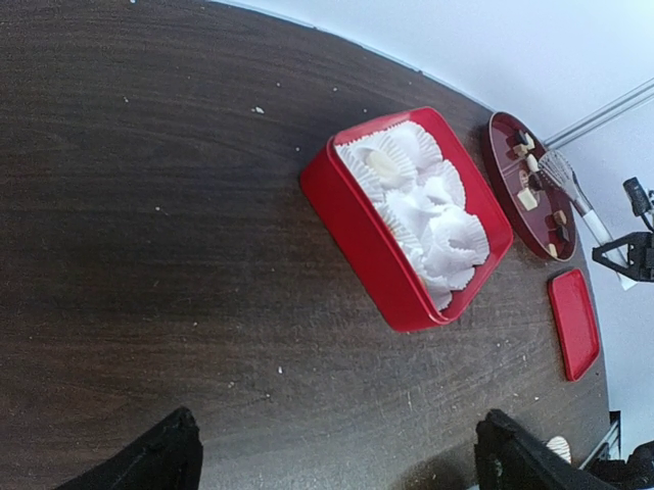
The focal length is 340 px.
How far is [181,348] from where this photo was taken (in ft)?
0.704

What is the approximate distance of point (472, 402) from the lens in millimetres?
336

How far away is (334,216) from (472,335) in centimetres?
21.3

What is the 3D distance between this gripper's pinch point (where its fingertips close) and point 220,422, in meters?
0.157

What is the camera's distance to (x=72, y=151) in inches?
8.10

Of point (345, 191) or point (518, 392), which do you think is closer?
point (345, 191)

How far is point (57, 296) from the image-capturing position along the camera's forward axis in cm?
17.8

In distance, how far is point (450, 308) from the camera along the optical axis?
0.296 m

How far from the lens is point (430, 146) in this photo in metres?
0.381

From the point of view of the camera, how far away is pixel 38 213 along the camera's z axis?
0.182 metres

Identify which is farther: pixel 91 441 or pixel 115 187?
pixel 115 187

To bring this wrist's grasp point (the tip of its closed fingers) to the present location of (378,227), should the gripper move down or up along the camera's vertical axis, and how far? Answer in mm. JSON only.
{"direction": "up", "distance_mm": 75}

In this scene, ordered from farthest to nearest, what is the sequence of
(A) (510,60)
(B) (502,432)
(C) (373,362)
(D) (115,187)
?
(A) (510,60) > (C) (373,362) > (D) (115,187) > (B) (502,432)

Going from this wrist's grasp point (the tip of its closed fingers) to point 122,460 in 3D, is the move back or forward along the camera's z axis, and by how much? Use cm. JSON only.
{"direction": "back", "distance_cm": 3.4}

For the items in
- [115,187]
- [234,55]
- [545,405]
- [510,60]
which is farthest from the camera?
[510,60]

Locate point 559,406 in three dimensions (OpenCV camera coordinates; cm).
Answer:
(35.6, 24.1, 43.2)

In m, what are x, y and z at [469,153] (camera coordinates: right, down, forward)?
(0.205, -0.156, 0.486)

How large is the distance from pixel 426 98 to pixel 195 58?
0.335m

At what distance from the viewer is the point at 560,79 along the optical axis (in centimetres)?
54.4

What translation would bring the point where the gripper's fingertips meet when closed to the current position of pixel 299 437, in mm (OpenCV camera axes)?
(-28, 85, 143)

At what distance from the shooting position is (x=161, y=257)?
0.226m

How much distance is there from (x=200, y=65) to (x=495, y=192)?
44.0 cm

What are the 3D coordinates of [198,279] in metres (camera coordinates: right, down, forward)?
(-0.099, 0.017, 0.235)

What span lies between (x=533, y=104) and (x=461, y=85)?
8.19 inches

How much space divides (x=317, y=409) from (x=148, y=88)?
311mm

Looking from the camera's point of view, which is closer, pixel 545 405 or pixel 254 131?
pixel 254 131

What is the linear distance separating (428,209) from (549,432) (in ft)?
1.273
